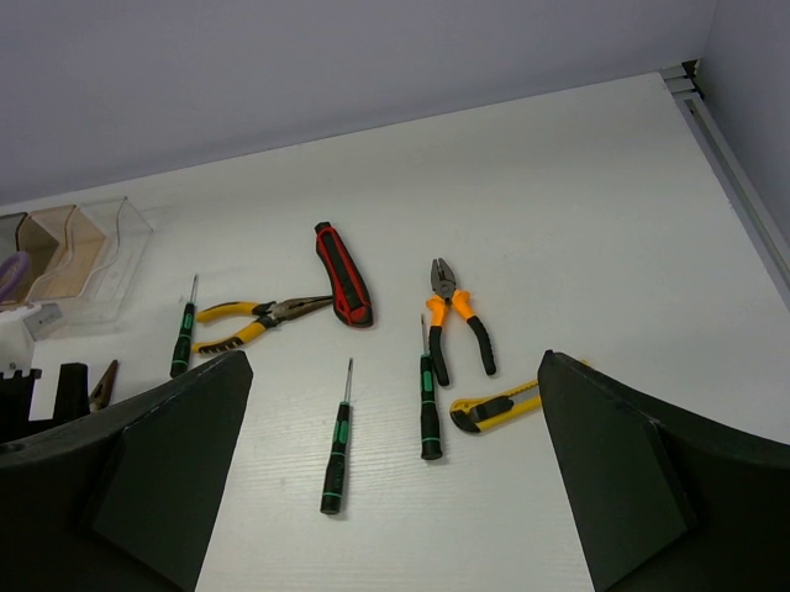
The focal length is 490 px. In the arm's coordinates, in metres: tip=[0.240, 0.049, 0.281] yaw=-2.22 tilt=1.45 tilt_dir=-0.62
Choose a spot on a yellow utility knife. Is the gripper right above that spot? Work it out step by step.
Yellow utility knife: at (500, 408)
Going straight down, the gripper lands at: (480, 519)
Error right in the image ≈ 0.026 m
Error up in the image ≈ 0.084 m
Image right, in the arm's axes = (cos(yaw), sin(yaw)) = (cos(-2.22), sin(-2.22)) = (-0.605, -0.797)
Image up, in the arm's axes = (-sin(yaw), cos(yaw)) = (0.797, -0.605)
Move = error right * image right + error up * image up = 0.026 * (-0.605, -0.797) + 0.084 * (0.797, -0.605) = (0.051, -0.072) m
Goal = tip + move = (0.240, 0.049) + (0.051, -0.072) = (0.291, -0.023) m
Distance to move = sqrt(0.051^2 + (-0.072)^2) = 0.088 m
Lined up (within 0.02 m)? 0.088 >= 0.02, so no
